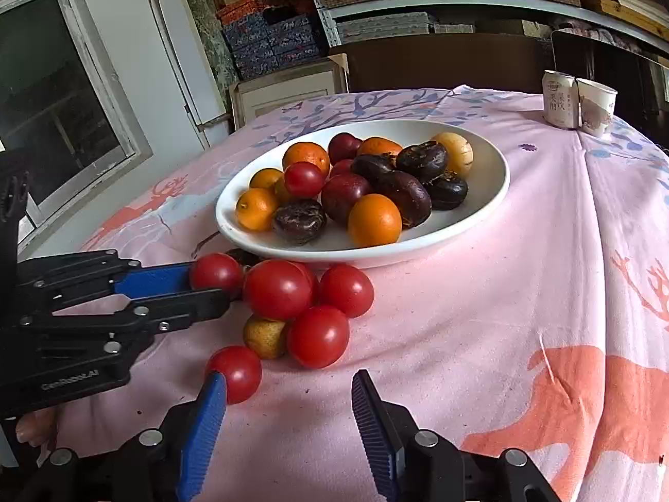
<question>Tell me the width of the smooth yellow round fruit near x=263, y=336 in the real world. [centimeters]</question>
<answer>2.2 centimeters.</answer>
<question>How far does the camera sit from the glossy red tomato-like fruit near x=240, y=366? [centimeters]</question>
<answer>14.8 centimeters.</answer>
